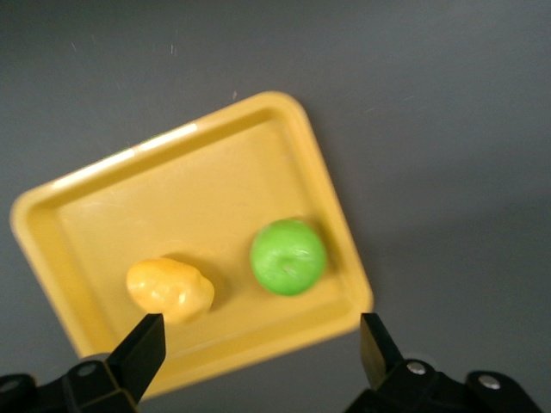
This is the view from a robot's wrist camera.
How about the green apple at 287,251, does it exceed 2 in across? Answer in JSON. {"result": true}
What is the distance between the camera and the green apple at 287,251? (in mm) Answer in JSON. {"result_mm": 305}
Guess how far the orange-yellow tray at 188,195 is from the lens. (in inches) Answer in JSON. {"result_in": 14.3}
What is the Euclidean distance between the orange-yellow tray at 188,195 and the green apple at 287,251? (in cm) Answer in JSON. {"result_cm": 13.2}
